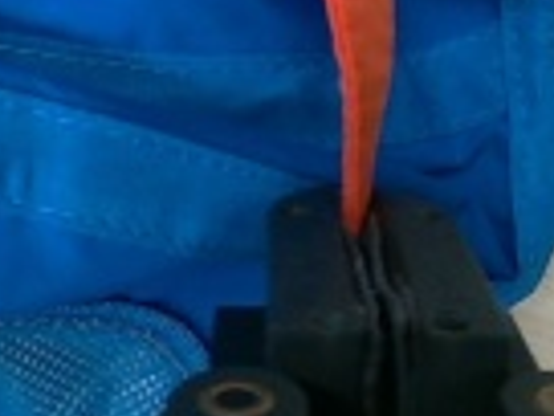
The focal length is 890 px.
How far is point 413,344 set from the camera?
0.254ft

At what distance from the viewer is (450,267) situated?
8.7 centimetres

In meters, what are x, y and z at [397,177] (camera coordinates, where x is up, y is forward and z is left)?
(0.004, 0.109, -0.015)

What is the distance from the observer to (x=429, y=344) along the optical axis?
0.247 feet

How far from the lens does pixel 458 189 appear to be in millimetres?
109

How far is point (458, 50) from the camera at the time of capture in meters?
0.101

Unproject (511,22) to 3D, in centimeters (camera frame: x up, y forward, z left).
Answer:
(2.1, 10.1, -2.7)

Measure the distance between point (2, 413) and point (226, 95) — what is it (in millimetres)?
47

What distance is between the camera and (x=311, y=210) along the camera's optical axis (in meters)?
0.097

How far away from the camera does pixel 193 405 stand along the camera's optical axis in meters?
0.070

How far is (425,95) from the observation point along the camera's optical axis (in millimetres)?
104

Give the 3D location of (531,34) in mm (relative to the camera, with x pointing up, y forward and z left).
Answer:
(20, 103, -30)

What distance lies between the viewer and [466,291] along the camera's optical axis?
8.2 centimetres
